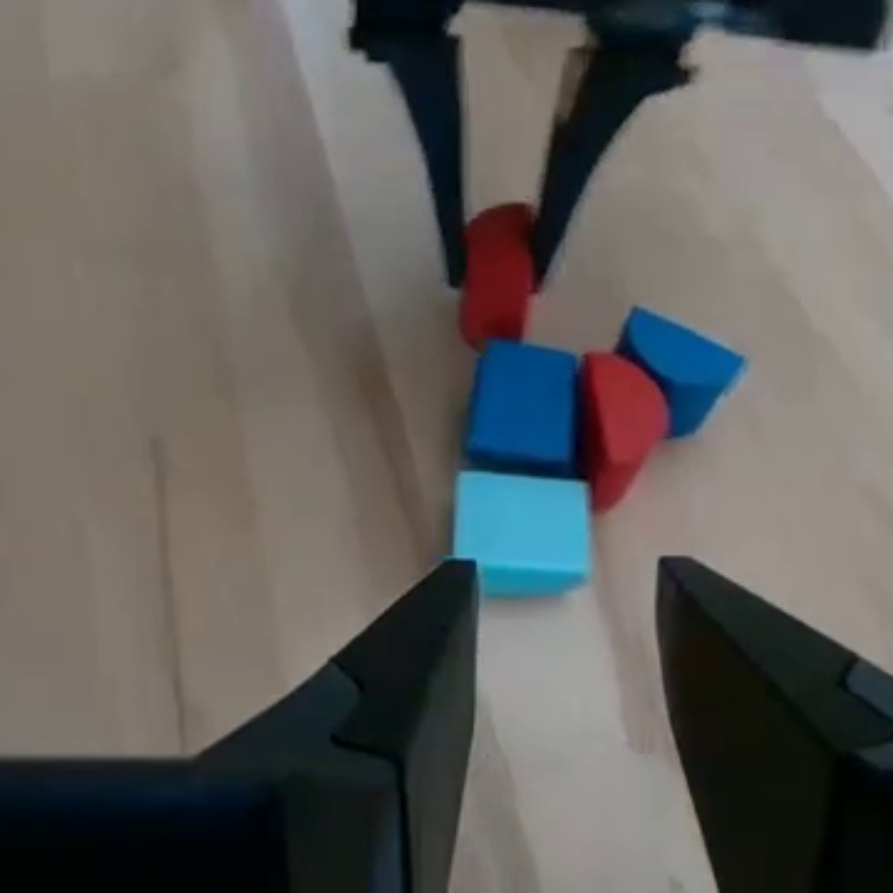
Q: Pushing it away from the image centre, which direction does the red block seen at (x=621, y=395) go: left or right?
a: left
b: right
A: b: right
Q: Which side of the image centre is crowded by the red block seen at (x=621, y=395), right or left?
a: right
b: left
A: a: right
